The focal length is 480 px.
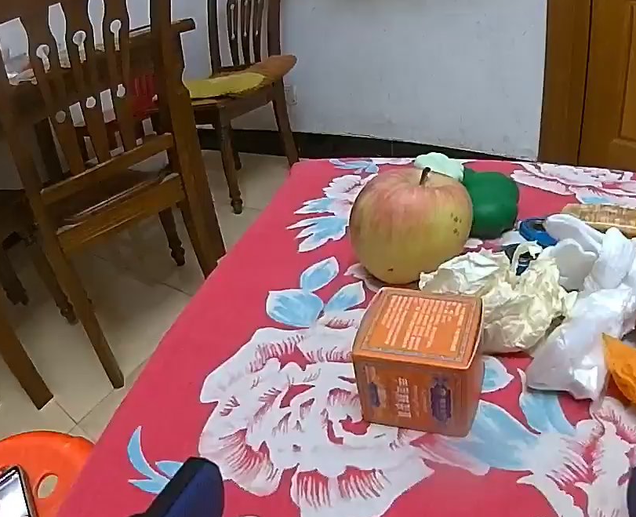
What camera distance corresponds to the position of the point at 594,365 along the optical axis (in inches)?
7.25

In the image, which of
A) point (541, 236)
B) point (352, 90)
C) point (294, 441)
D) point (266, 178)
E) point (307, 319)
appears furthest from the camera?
point (266, 178)

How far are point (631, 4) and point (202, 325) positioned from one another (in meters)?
1.746

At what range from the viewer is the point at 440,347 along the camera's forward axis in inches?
7.07

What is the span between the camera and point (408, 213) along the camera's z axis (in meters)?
0.258

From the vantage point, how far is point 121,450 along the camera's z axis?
0.715 ft

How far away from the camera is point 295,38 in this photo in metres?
1.886

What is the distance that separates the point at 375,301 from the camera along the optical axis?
8.27 inches

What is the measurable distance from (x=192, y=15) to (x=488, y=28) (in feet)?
4.807

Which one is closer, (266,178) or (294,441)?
(294,441)

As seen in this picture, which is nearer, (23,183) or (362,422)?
(362,422)

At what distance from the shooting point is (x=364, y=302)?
0.926 feet

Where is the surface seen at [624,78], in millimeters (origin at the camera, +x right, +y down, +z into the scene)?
(1045, -698, 1397)

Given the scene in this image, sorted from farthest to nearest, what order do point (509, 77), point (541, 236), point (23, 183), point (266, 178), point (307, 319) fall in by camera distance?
point (266, 178) > point (509, 77) > point (23, 183) > point (541, 236) > point (307, 319)

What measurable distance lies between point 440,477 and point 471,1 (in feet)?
5.270

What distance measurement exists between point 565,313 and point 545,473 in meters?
0.081

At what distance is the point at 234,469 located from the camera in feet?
0.653

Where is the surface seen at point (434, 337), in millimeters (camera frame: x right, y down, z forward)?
(46, 31, 185)

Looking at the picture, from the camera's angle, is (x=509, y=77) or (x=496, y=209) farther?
(x=509, y=77)

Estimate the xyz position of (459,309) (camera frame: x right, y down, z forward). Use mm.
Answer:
(59, 21, 195)

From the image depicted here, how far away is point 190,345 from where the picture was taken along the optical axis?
27.9 cm

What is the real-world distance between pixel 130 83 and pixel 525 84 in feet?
3.934

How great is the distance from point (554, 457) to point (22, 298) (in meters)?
1.871
